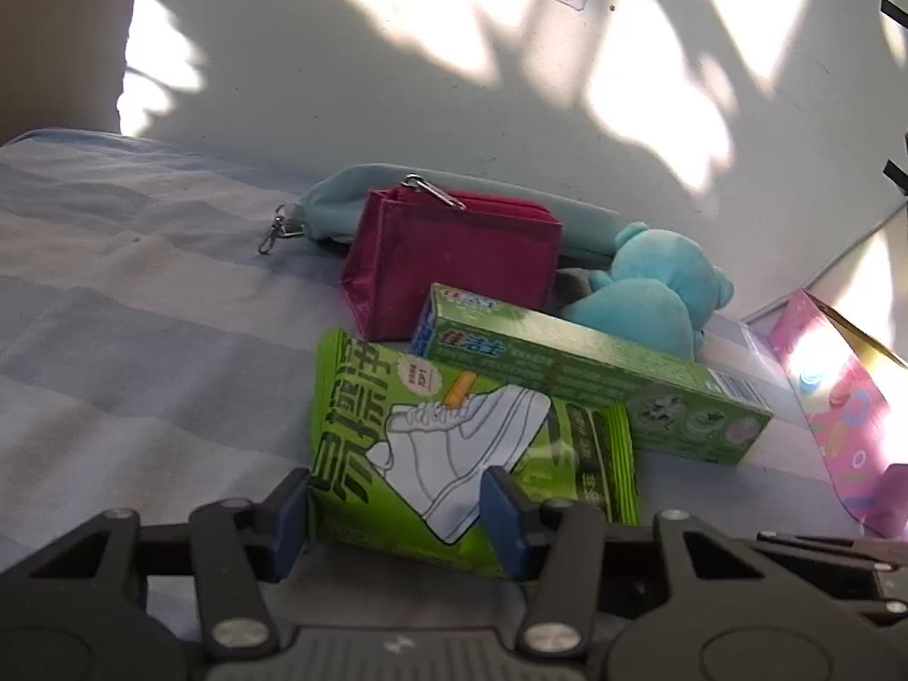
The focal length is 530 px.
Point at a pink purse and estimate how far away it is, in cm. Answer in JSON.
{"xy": [422, 236], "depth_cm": 23.2}
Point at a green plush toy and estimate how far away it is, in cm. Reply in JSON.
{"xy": [657, 294], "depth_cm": 26.4}
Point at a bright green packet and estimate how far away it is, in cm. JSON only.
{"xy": [406, 435], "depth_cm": 15.4}
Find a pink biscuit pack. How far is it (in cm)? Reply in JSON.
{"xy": [846, 432], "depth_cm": 27.6}
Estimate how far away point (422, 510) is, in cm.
14.4
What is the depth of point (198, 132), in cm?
39.2
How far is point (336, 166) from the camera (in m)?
0.413
